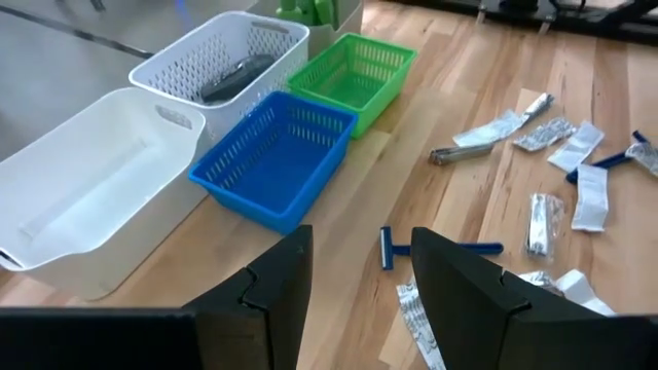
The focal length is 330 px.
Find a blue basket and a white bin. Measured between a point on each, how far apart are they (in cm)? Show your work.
Blue basket: pixel (265, 171), depth ~ 38.5 cm
White bin: pixel (99, 194), depth ~ 37.1 cm
Offset in the image plane ~ 18.7 cm
Depth offset = 38.5 - 37.1 = 1.4 cm
Straight-line distance = sqrt(offset in the image plane**2 + depth offset**2) = sqrt(18.7**2 + 1.4**2) = 18.8 cm
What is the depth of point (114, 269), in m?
0.292
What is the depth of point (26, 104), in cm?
203.3
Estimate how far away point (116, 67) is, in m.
2.263
